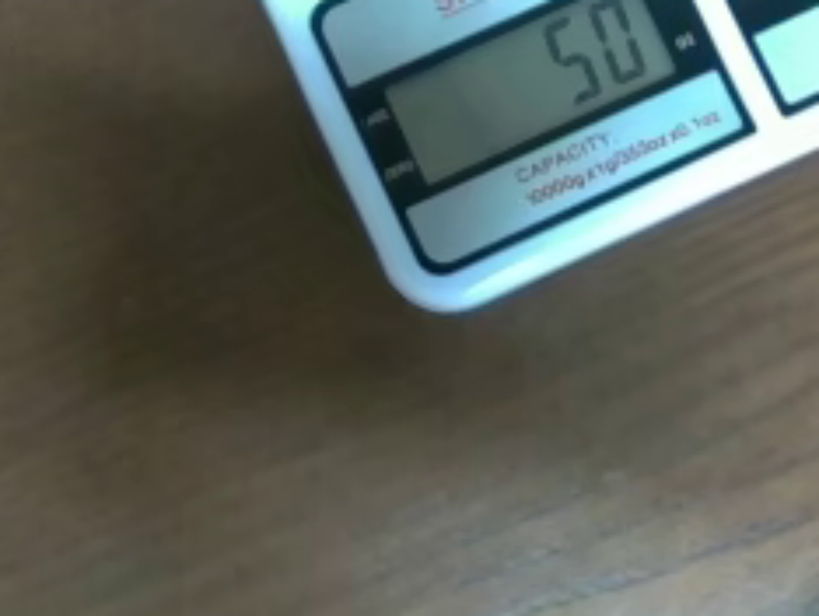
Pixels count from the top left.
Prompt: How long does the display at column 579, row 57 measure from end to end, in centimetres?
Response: 5.1 cm.

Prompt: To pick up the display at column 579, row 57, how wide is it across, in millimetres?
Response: 20 mm.

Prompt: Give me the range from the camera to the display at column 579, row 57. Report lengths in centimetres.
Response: 21.2 cm.

